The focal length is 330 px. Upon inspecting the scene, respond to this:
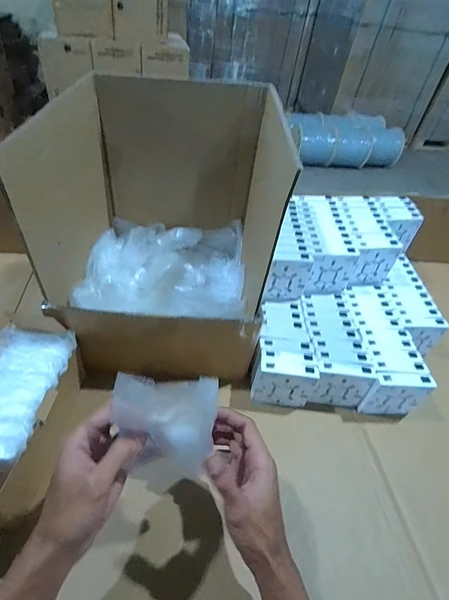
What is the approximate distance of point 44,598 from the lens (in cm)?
26.9

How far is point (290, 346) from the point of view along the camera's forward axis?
1.748 ft

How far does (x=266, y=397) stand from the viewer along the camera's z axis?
539mm

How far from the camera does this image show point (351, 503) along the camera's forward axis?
1.567 ft

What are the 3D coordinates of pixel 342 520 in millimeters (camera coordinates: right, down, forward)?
(153, 287, 464)

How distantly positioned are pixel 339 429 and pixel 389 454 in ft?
0.239

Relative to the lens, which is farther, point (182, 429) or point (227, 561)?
point (227, 561)

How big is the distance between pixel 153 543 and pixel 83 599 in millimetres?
83

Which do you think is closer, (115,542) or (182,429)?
(182,429)

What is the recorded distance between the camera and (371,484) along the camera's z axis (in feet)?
1.609

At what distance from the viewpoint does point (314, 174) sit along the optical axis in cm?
244.9

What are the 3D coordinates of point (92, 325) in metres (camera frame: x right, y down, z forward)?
(-0.190, 0.036, 0.472)

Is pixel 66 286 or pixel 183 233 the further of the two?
pixel 183 233

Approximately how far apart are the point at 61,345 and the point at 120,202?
326 millimetres

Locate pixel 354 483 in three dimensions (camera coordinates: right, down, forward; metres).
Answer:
(0.180, 0.254, 0.491)

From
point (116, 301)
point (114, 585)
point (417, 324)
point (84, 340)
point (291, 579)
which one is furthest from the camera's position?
point (417, 324)

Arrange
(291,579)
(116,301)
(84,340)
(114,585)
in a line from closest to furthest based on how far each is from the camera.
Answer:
(291,579) → (114,585) → (84,340) → (116,301)

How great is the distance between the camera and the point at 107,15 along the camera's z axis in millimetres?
2018

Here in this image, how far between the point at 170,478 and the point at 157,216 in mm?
496

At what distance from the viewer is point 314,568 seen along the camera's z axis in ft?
1.383

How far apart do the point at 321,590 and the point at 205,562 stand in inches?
5.35

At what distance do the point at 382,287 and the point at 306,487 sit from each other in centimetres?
38.3

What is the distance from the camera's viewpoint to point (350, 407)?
1.855ft
